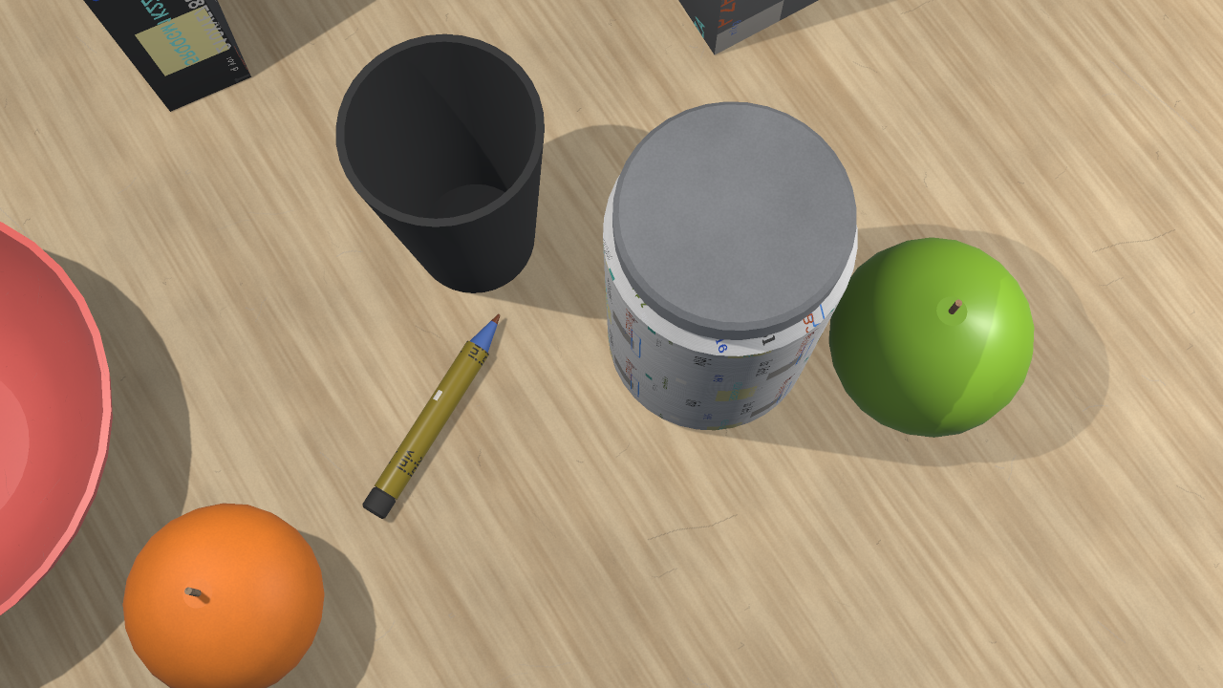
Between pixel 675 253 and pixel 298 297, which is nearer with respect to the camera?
pixel 675 253

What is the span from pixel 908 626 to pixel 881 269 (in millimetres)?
142

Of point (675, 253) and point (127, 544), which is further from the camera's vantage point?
point (127, 544)

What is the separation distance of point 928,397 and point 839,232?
0.101 metres

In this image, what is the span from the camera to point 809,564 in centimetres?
51.9

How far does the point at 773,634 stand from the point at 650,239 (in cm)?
19.0

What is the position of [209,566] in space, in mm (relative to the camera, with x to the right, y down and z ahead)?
(-141, 78, 456)

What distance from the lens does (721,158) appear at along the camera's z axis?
41.0 centimetres

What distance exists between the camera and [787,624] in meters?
0.512

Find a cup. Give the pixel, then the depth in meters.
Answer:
(448,156), 0.533 meters

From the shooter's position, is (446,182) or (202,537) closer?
(202,537)

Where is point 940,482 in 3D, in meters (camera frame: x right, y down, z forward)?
(0.133, 0.056, 0.527)

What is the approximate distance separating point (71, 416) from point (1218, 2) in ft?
1.726

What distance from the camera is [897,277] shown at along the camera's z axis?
48.1cm

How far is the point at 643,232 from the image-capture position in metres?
0.404

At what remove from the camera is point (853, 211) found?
0.406 metres

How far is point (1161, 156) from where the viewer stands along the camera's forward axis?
563mm

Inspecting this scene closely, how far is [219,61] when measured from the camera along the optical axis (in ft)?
1.822
